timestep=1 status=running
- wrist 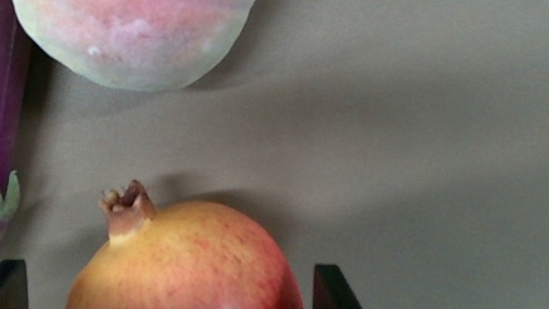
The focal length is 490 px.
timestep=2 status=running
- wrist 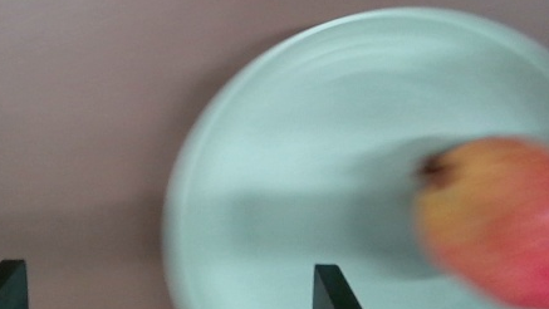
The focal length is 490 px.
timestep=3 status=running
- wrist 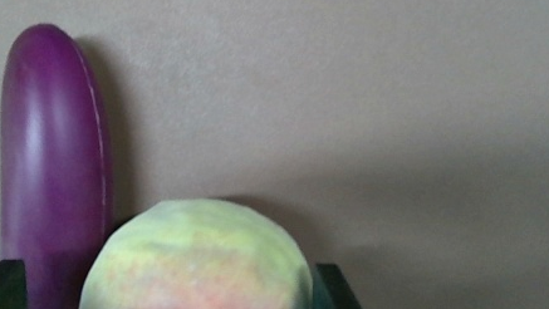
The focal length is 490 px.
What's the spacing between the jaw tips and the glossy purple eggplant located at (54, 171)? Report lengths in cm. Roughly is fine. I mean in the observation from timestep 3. approximately 5 centimetres
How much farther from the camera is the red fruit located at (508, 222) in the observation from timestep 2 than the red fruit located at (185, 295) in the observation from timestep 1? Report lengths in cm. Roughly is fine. 7 centimetres
